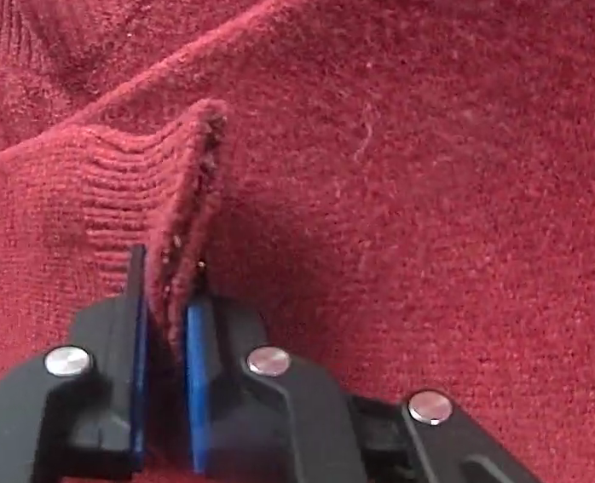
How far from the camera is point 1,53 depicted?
7.32 inches

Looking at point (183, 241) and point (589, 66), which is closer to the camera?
point (589, 66)

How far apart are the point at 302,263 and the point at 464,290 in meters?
0.04

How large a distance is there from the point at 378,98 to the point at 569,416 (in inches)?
2.95

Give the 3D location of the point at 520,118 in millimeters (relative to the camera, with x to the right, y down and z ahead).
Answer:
(41, -19, 86)

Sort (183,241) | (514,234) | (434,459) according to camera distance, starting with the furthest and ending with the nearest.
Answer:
(183,241) > (514,234) > (434,459)

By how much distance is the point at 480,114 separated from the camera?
0.296 feet

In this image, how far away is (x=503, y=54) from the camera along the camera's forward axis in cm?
8.3

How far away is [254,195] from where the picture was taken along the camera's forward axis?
0.12 m

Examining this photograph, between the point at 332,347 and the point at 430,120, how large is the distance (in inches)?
2.15

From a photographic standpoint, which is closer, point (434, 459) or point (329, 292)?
point (434, 459)

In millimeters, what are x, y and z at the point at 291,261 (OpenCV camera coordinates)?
(-1, 5, 122)

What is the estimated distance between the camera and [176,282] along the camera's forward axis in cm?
11.1

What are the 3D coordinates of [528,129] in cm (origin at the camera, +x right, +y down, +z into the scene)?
(4.2, -1.7, 8.6)

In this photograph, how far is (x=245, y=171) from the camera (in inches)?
4.88

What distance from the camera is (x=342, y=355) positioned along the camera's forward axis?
11.9cm

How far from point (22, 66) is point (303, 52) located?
13.8 cm

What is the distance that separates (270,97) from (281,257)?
0.122 ft

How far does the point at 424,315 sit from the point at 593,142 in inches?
1.86

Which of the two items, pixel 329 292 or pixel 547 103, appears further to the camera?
pixel 329 292

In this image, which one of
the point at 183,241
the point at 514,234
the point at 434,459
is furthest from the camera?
the point at 183,241

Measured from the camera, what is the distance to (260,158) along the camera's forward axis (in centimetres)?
12.1

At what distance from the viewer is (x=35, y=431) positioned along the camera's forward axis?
66 millimetres
